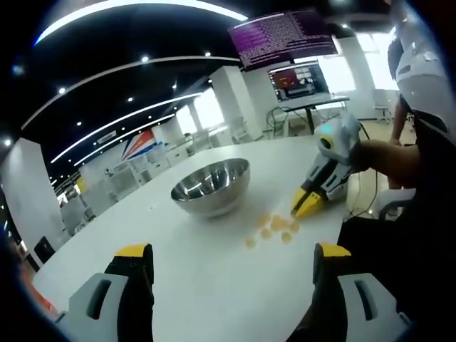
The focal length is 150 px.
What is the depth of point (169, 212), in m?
0.451
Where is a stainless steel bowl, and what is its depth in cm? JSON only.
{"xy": [211, 199], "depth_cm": 27.3}
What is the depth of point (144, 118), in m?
5.137
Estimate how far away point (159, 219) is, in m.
0.429
